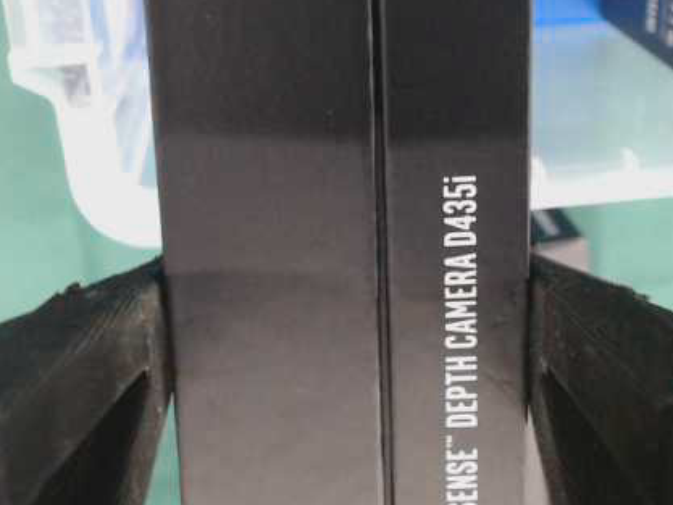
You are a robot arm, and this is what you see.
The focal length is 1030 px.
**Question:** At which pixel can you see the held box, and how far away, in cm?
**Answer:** column 334, row 268, 15 cm

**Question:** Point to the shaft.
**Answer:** Shaft not found

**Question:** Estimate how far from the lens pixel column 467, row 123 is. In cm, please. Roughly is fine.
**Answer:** 15

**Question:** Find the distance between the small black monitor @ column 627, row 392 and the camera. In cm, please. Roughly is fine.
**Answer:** No small black monitor in view

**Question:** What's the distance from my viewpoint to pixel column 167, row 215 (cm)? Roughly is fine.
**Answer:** 15

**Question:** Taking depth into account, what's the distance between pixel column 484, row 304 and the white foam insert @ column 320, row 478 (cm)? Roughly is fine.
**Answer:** Not in view

